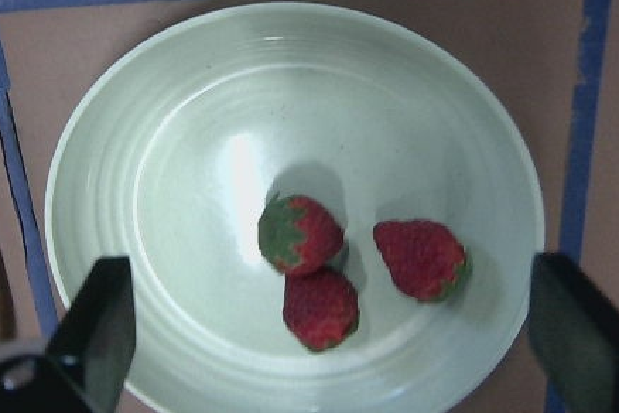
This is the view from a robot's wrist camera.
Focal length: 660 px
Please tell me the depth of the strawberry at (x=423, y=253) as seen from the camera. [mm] 255 mm.
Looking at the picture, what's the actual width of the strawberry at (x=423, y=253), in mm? 32 mm.
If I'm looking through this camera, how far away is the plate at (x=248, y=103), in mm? 259 mm.
